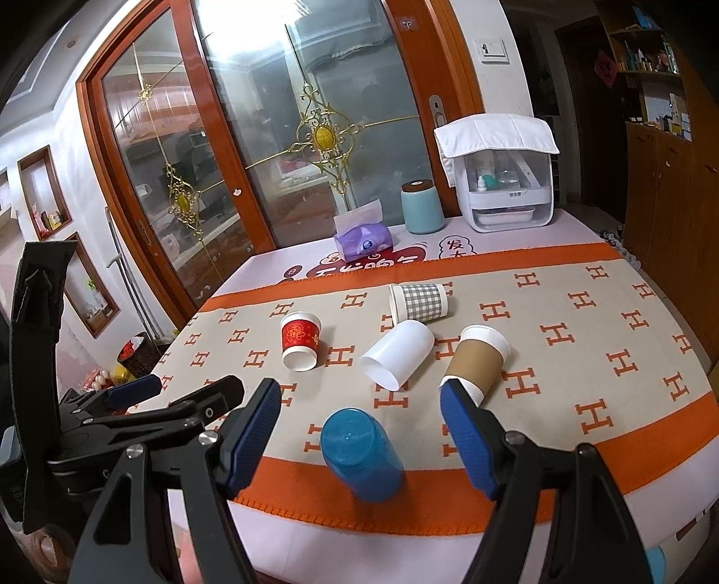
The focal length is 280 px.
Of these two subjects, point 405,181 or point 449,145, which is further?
point 405,181

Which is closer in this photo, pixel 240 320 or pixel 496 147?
pixel 496 147

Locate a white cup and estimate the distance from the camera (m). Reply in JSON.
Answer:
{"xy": [398, 353], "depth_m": 0.345}

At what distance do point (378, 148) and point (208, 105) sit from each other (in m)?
0.616

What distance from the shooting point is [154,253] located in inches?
44.33

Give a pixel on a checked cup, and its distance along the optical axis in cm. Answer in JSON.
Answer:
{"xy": [418, 302], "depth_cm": 41.6}

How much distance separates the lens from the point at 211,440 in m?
0.077

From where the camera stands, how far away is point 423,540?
195 millimetres

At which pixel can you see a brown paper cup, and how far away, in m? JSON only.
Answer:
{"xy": [477, 360], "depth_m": 0.289}

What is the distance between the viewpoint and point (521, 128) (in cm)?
46.6

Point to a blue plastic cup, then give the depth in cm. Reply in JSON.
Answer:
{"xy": [362, 454], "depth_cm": 19.9}

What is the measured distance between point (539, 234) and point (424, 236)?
31.8 cm

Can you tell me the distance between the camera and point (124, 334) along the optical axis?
49.30 inches

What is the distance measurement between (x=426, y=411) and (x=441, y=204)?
2.215 feet

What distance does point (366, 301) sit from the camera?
0.549m

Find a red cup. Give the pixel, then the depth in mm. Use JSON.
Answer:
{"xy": [300, 339], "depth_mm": 419}

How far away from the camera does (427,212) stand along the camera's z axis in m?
0.693

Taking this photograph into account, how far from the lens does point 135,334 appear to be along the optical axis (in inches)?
50.67

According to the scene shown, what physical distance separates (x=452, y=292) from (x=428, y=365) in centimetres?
17.7

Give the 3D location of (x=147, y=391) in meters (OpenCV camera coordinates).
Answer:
(-0.178, 0.069, 0.171)

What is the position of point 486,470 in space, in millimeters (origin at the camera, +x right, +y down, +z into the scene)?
(41, 52, 71)

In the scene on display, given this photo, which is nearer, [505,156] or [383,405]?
[383,405]
